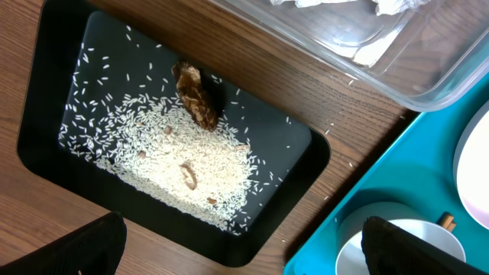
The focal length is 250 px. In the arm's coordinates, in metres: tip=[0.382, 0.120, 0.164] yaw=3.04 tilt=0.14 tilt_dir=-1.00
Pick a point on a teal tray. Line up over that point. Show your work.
Teal tray: pixel (408, 179)
Spot straight below the gripper: (259, 115)
Error right in the picture ≈ 0.160 m
Error up in the picture ≈ -0.065 m
Picture right, in the arm's axes = (cos(yaw), sin(yaw)) = (cos(3.04), sin(3.04)) = (-0.995, 0.101)
Picture up, in the arm's axes = (-sin(yaw), cos(yaw)) = (-0.101, -0.995)
Move = error right × picture right + error up × picture up = 0.160 × (-0.995, 0.101) + (-0.065) × (-0.101, -0.995) = (-0.153, 0.081) m
Target = tip + move = (0.382, 0.120) + (-0.153, 0.081) = (0.229, 0.201) m
Distance to move = √((-0.153)² + 0.081²) = 0.173 m
Lined up to begin with (within 0.02 m)? 0.173 ≥ 0.02, so no
